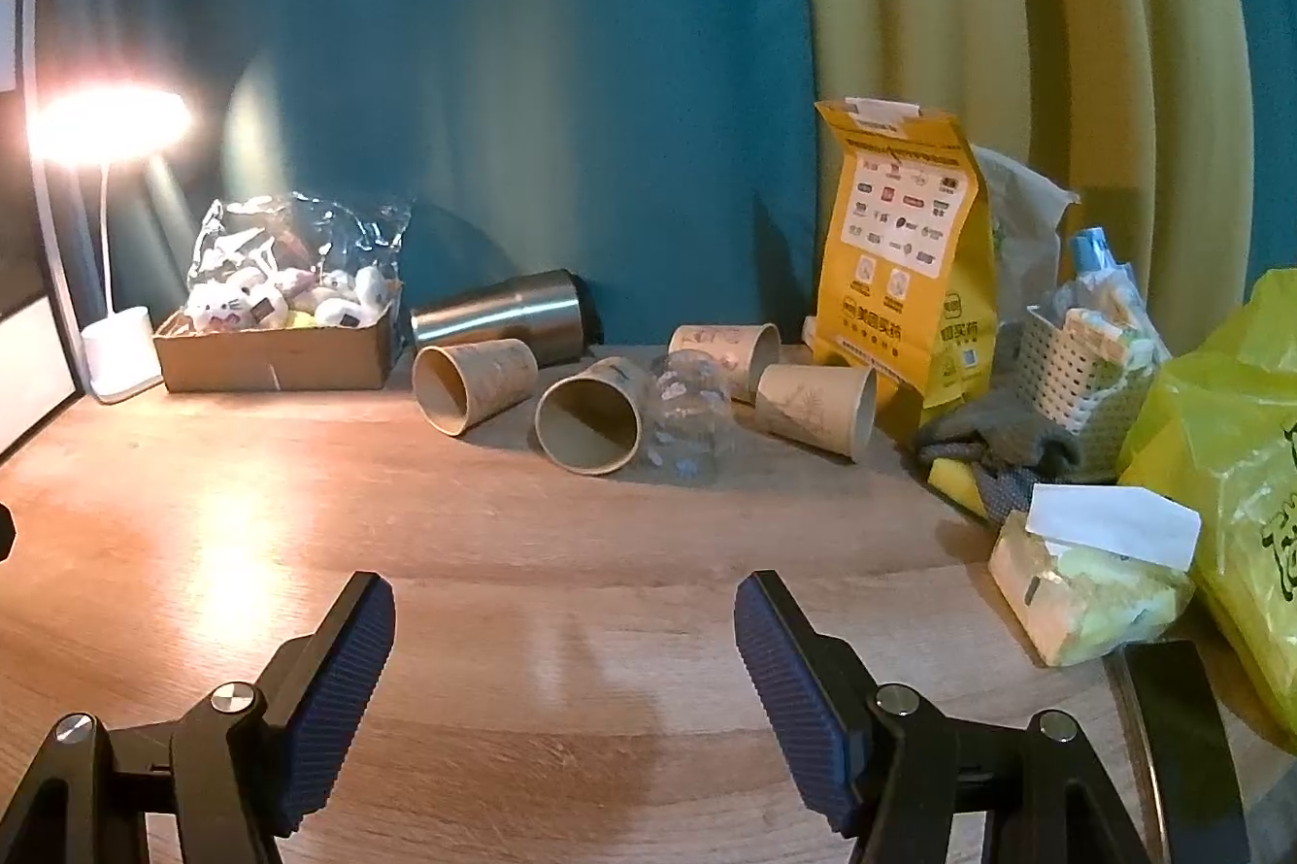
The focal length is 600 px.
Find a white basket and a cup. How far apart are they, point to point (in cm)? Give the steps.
White basket: at (1055, 369), depth ≈ 33.7 cm
Cup: at (456, 378), depth ≈ 48.0 cm
Gap in the image plane ≈ 45.7 cm
Depth gap = 48.0 - 33.7 = 14.3 cm
Distance = √(gap in the image plane² + depth gap²) = √(45.7² + 14.3²) = 47.9 cm
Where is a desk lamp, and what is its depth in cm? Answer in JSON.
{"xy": [100, 128], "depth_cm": 39.4}
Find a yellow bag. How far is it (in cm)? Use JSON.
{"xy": [904, 303], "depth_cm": 38.5}
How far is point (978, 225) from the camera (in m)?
0.330
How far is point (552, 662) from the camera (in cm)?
27.2
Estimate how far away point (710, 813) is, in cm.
19.7
